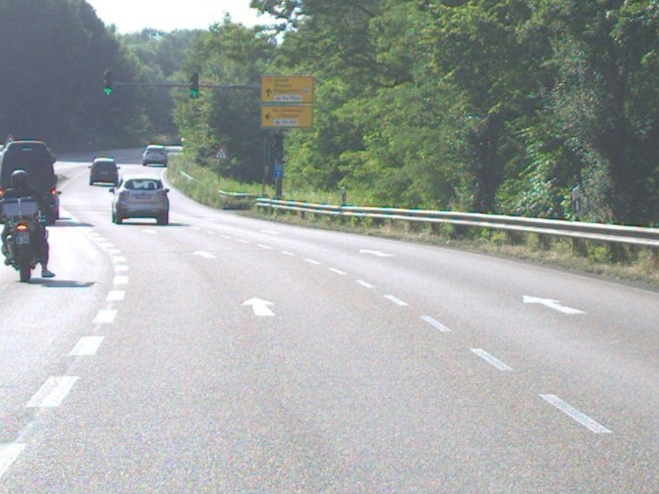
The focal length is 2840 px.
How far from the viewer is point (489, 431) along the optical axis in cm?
1758

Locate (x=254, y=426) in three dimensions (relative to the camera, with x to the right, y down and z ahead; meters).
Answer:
(-0.48, 1.13, 18.06)

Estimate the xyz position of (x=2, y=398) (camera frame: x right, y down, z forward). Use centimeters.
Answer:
(-235, 108, 2034)

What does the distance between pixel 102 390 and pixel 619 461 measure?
20.4ft

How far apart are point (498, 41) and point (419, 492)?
179 ft

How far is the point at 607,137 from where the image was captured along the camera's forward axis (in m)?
60.4

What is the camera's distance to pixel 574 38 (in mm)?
67323

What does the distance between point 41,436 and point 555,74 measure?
51.0m

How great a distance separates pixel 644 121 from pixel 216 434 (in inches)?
1711

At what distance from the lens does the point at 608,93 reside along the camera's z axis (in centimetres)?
6084

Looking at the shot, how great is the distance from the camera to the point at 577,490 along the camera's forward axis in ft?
46.5

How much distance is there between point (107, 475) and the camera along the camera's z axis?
14883mm

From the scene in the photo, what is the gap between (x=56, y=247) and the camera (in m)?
44.9

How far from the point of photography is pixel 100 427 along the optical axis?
17968 mm

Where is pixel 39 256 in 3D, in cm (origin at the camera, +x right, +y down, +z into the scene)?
(-457, 16, 4462)

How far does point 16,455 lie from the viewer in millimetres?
16072
